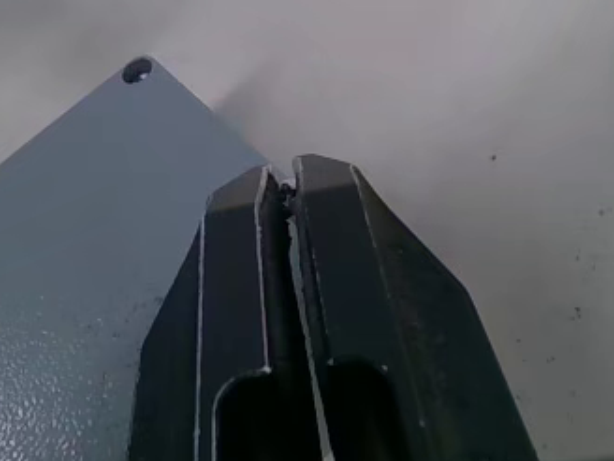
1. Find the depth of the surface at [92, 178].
I'd say 137 mm.
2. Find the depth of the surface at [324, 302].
I'd say 70 mm.
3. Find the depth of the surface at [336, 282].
I'd say 71 mm.
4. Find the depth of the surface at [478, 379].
I'd say 66 mm.
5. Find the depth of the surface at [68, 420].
I'd say 115 mm.
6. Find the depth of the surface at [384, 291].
I'd say 69 mm.
